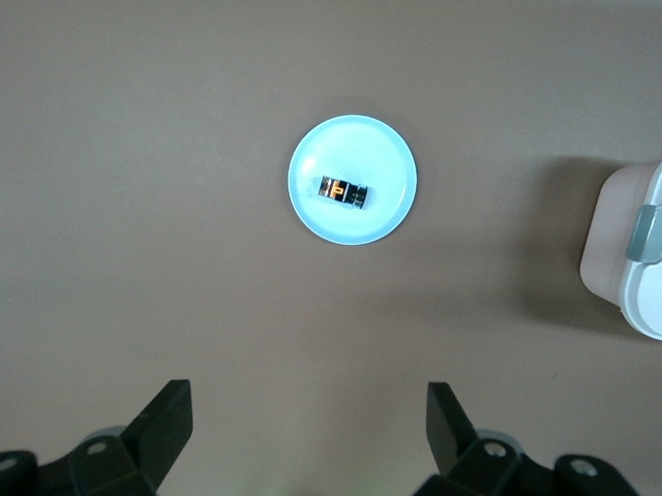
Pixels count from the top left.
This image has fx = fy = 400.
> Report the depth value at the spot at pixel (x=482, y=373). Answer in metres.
That's 0.64 metres.
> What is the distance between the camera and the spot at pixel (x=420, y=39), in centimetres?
I'd say 56 centimetres.
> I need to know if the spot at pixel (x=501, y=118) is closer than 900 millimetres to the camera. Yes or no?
yes
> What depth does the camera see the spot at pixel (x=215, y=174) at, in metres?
The camera is 0.60 metres from the spot at pixel (x=215, y=174).
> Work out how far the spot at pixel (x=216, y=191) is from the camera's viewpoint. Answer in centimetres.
Estimated at 60 centimetres.
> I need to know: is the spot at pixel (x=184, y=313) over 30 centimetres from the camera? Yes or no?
yes
